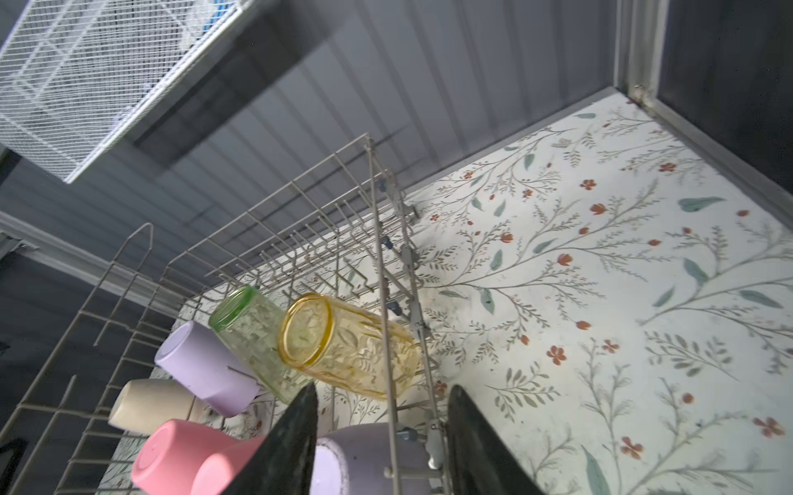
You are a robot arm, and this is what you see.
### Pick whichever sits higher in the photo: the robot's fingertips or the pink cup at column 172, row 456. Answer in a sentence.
In the photo, the robot's fingertips appear higher than the pink cup at column 172, row 456.

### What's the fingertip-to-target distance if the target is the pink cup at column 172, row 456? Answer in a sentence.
The gap is 0.347 m.

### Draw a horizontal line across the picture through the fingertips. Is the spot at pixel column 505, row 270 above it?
Yes.

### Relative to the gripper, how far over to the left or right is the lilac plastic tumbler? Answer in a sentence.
It's 0.246 m to the left.

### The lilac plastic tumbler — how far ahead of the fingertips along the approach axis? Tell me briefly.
0.193 m more.

